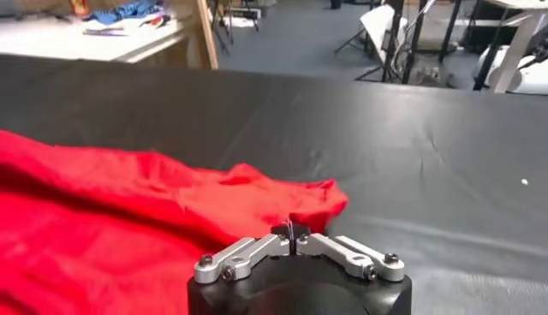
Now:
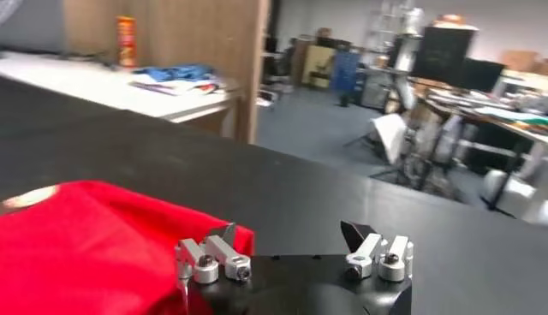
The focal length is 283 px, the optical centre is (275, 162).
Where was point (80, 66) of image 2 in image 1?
[35, 24]
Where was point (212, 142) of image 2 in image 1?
[153, 71]
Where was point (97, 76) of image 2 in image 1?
[53, 31]
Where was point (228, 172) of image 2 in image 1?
[161, 92]
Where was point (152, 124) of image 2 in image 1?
[102, 66]
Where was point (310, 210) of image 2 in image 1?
[220, 108]
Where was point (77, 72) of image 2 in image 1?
[34, 31]
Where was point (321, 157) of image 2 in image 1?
[310, 68]
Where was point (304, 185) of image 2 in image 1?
[222, 90]
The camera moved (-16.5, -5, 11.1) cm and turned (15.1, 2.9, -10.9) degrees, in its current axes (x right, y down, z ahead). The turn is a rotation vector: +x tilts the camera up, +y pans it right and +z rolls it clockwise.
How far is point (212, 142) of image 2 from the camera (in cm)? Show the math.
Match in image 1: (153, 71)
Lens distortion: small
With the camera's turn undone = (153, 71) rotated by (-15.1, -2.9, 10.9) degrees = (155, 125)
Disparity in x = 155 − 212 = -57 px
Pixels from centre = 155 − 275 = -120 px
Depth = (focal length × move right − pixels from centre × move ahead) ÷ disparity = (283 × (-16.5) − (-120) × 11.1) ÷ (-57) = (-4669.5 − (-1332)) ÷ (-57) = -3337.5 ÷ (-57) = 58.6 cm
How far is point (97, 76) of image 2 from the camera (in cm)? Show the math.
Match in image 1: (53, 31)
Lens distortion: small
With the camera's turn undone = (53, 31) rotated by (-15.1, -2.9, 10.9) degrees = (73, 73)
Disparity in x = 73 − 97 = -24 px
Pixels from centre = 73 − 275 = -202 px
Depth = (focal length × move right − pixels from centre × move ahead) ÷ disparity = (283 × (-16.5) − (-202) × 11.1) ÷ (-24) = (-4669.5 − (-2242.2)) ÷ (-24) = -2427.3 ÷ (-24) = 101.1 cm
